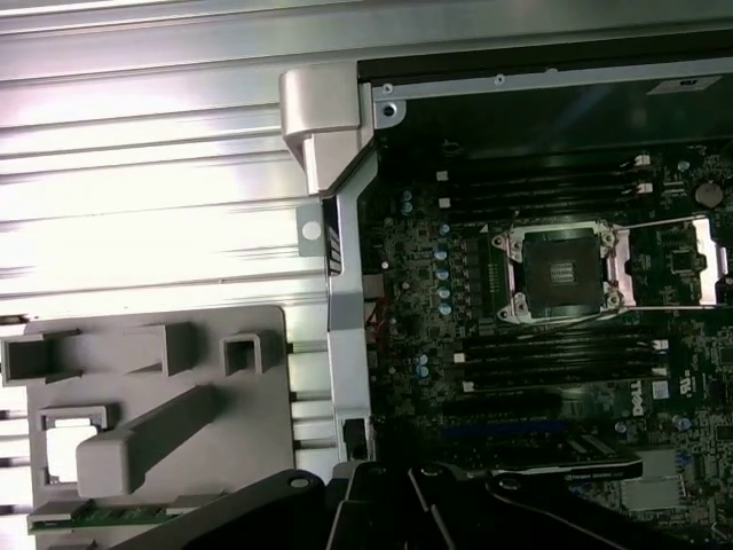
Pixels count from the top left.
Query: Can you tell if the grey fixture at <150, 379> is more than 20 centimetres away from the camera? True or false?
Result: true
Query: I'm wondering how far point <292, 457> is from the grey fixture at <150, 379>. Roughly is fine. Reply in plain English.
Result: Just about 13 centimetres.
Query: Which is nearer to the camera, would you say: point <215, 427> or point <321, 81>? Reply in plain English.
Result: The nearer one is point <321, 81>.
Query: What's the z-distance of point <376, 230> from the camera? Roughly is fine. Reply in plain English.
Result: 35 centimetres or so.
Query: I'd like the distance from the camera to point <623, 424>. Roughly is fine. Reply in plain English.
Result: Close to 34 centimetres.
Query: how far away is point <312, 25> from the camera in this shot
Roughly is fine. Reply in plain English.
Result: Depth: 37 centimetres.
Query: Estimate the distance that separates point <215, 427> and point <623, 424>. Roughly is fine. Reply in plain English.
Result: About 32 centimetres, straight-line.
